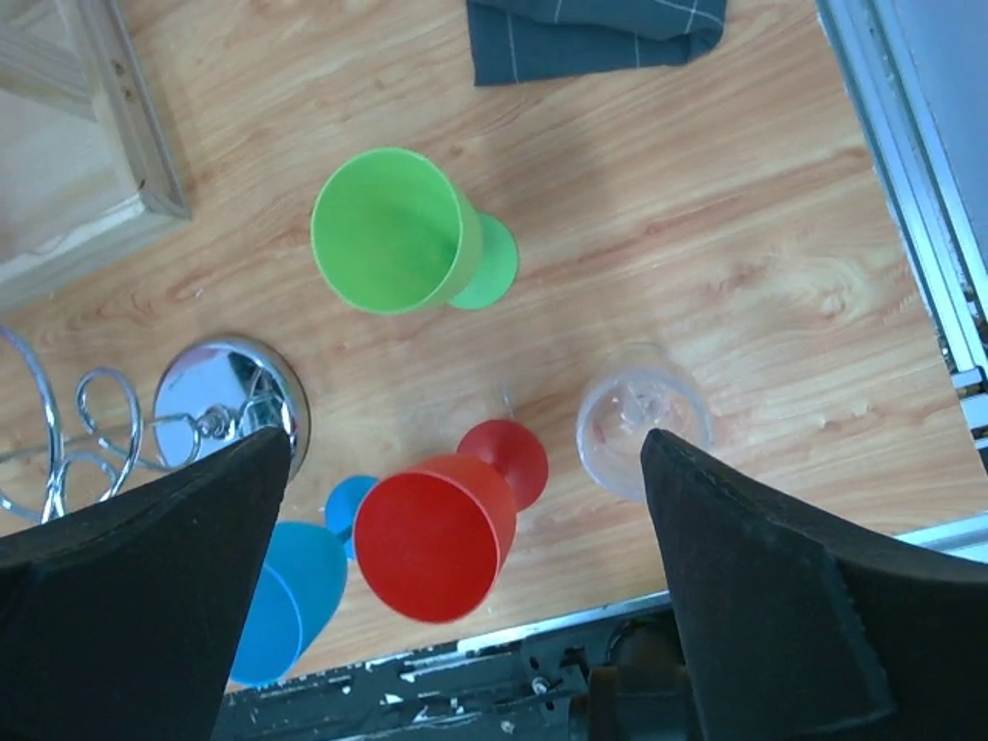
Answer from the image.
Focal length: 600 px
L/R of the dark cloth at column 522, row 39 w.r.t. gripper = right
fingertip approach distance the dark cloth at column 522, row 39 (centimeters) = 37.6
